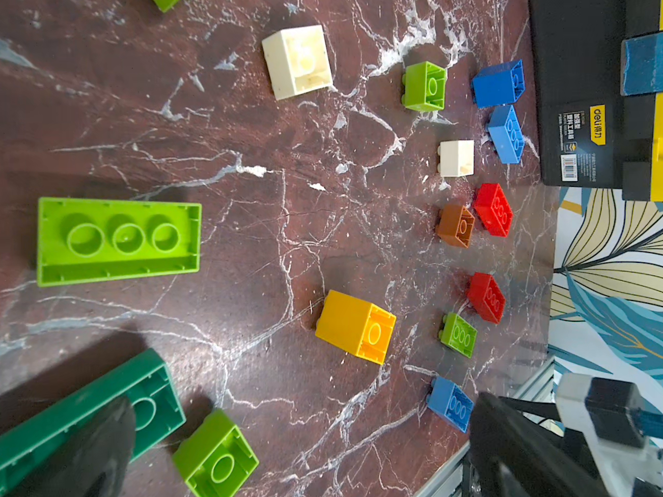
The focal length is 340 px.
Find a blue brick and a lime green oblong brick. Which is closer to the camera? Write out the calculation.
Blue brick: at (498, 82), depth ≈ 35.9 cm
Lime green oblong brick: at (216, 460), depth ≈ 17.7 cm
Depths: 17.7 < 35.9
Answer: lime green oblong brick
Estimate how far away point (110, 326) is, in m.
0.159
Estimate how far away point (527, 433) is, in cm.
7.6
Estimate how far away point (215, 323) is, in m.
0.194
